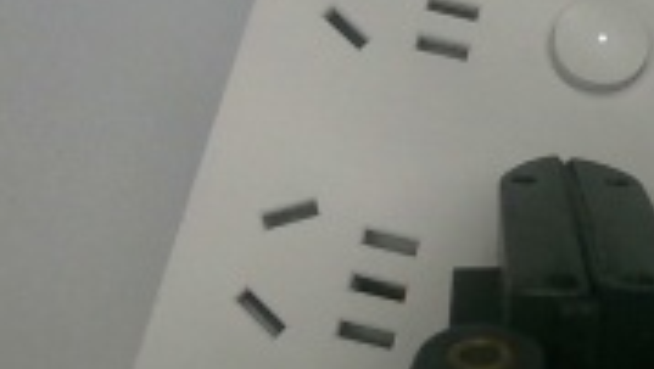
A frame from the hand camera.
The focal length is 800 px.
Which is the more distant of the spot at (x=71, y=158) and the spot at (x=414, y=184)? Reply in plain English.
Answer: The spot at (x=71, y=158), by depth.
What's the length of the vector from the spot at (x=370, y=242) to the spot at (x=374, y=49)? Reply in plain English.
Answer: Around 1.2 in, point to point.
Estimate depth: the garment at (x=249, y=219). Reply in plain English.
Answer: I can't find the garment in this picture.
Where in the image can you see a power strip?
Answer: (x=469, y=85)
